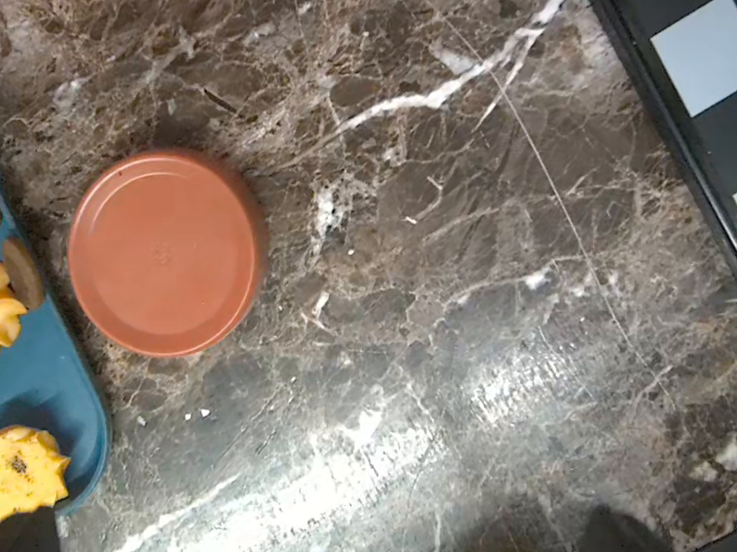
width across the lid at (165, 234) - 8.1 centimetres
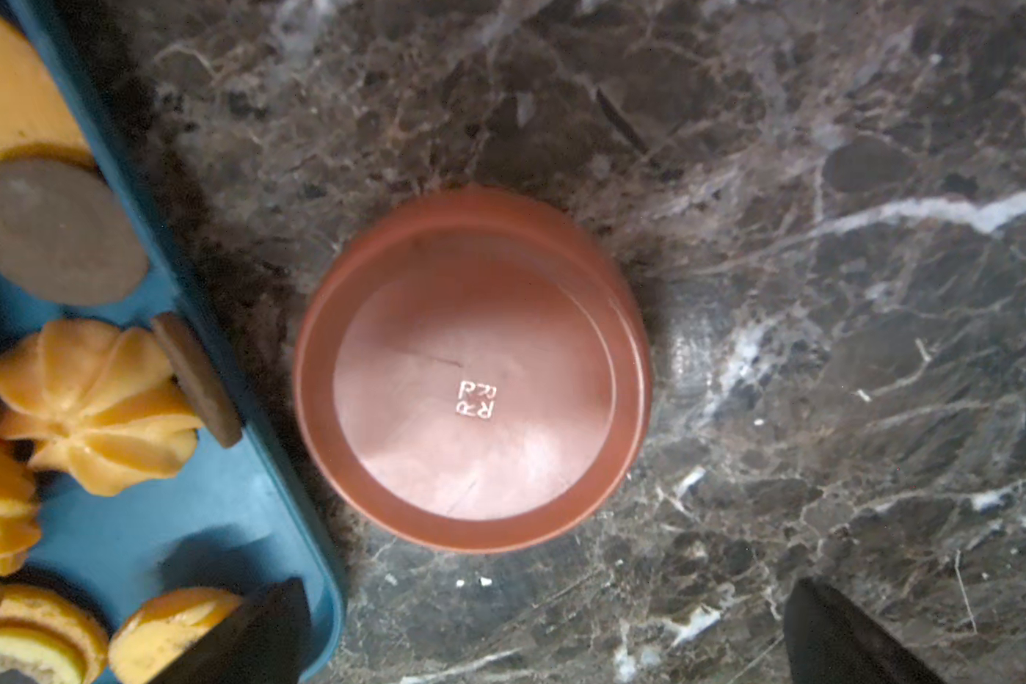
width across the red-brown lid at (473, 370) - 7.9 centimetres
